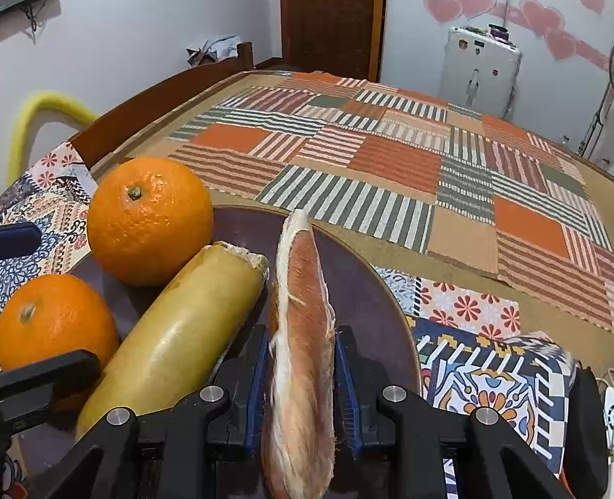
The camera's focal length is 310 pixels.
Straight-line distance, the surface at (x=142, y=53) to the surface at (x=193, y=384)? In centimetres, please.

Around 170.4 cm.

As seen in the photo, which lies farther from the camera: the surface at (x=384, y=24) or the surface at (x=142, y=53)?

The surface at (x=384, y=24), I'd say.

How far from the camera would you say the surface at (x=432, y=244) is? In centimetres, please.

The surface at (x=432, y=244) sits about 44.9 cm away.

Distance between the surface at (x=241, y=286) and the surface at (x=384, y=24) please
In centimetres, please.

approx 192.0 cm

depth from camera for the surface at (x=292, y=175)
In centimetres, please.

That's 56.7 cm.

